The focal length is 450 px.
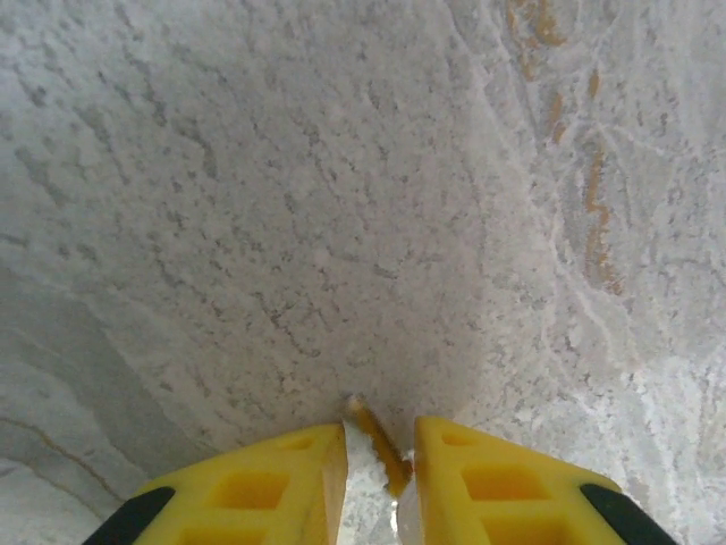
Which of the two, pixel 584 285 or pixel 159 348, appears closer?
pixel 159 348

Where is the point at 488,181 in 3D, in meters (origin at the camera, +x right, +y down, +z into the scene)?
(0.022, -0.017, 0.081)

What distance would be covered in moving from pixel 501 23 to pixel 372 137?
2.9cm

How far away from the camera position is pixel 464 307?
0.088 meters

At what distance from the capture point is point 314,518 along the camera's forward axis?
5.9cm

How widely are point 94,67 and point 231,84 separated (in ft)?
0.059

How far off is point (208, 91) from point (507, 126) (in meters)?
0.051

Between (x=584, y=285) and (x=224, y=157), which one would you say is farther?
(x=584, y=285)

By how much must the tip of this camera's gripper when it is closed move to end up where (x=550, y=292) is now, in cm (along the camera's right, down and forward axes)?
(3.7, -3.1, 0.0)

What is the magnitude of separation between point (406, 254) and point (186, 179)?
3.9cm

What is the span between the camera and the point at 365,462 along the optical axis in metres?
0.093

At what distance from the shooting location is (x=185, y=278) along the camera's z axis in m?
0.072

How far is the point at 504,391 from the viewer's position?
0.321ft

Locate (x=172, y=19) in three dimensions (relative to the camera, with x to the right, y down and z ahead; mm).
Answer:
(-27, -35, 61)

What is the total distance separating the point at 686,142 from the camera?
0.298 ft

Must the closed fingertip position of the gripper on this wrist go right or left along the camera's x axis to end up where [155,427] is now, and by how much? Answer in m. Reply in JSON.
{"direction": "left", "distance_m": 0.039}

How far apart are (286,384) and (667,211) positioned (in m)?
0.088

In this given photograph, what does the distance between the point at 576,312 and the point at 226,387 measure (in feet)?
0.242

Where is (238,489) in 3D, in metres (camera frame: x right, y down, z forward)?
(-0.020, 0.034, 0.070)

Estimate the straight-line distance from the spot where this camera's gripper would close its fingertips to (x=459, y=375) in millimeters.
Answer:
22

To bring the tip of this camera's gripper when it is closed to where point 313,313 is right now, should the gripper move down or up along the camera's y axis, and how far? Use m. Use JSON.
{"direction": "up", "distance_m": 0.028}

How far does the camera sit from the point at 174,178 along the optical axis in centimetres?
6.7

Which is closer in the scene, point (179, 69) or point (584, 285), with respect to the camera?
point (179, 69)

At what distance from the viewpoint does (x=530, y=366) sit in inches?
3.84

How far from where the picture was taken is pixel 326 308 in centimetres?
8.1
